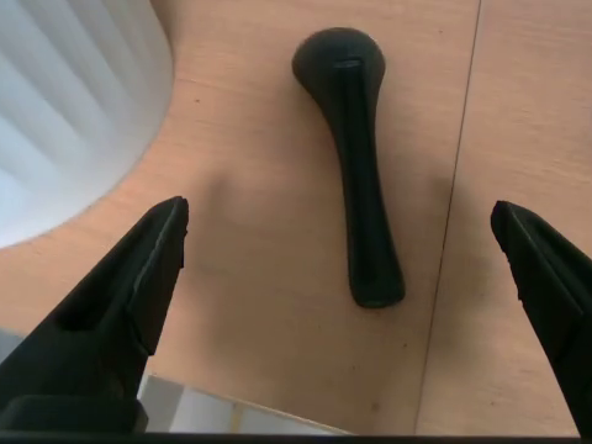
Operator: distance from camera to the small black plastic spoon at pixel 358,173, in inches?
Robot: Approx. 7.2 in.
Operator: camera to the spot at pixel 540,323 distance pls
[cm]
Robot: Approx. 9.7 cm.
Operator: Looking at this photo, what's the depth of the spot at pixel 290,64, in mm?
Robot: Approx. 236 mm.
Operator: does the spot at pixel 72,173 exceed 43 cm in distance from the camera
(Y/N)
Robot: N.
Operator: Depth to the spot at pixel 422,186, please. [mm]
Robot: Approx. 199 mm.
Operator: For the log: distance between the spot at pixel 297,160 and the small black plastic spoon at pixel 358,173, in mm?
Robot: Approx. 38 mm.
